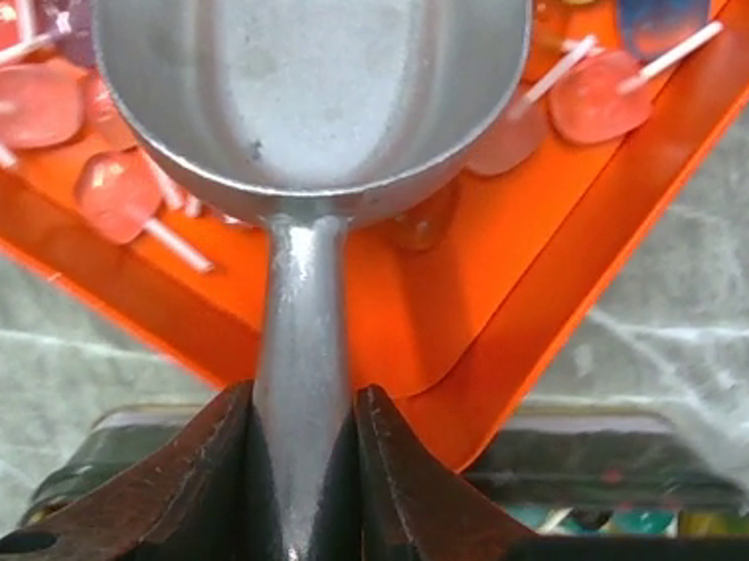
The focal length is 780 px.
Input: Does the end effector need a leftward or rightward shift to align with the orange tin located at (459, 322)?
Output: Right, no doubt.
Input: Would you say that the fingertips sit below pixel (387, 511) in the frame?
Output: No.
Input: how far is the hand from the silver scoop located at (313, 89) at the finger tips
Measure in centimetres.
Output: My estimate: 6.2 cm.
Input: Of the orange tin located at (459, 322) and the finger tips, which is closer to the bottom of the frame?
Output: The finger tips are nearer the bottom of the frame than the orange tin located at (459, 322).
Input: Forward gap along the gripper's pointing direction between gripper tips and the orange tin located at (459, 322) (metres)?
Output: 0.049 m more.
